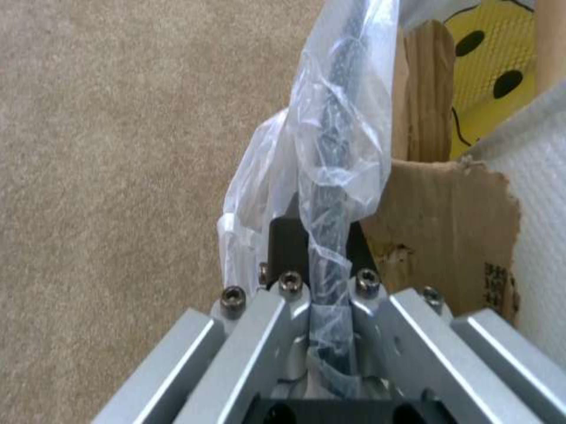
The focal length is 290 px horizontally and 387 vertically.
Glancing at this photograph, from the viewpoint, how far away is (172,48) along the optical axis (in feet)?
1.48

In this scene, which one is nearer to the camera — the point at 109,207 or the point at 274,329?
the point at 274,329

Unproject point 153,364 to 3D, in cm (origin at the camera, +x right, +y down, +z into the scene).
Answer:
(-3.1, 2.8, 7.0)

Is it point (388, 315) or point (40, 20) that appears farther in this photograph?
point (40, 20)

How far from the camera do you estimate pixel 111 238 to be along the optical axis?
0.35 m

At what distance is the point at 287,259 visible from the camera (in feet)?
0.37

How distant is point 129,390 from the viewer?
6.4cm

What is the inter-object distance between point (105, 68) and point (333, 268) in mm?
452

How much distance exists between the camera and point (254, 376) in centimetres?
7.1

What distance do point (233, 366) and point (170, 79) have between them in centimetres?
43.4

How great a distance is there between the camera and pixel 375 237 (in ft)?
0.50

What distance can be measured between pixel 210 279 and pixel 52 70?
1.044ft

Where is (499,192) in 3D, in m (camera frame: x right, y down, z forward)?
(0.102, -0.008, 0.134)

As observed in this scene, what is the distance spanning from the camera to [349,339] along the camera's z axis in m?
0.10

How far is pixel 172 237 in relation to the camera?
0.36 metres

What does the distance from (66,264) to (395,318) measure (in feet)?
1.23

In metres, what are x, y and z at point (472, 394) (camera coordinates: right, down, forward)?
(0.041, 0.029, 0.061)

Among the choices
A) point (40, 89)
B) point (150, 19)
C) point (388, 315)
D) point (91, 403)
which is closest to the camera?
point (388, 315)

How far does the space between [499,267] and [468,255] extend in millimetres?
14

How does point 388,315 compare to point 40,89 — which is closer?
point 388,315

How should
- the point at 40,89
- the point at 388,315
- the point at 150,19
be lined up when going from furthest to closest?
the point at 150,19, the point at 40,89, the point at 388,315

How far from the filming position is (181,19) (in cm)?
47.1

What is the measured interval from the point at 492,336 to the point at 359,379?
44 mm
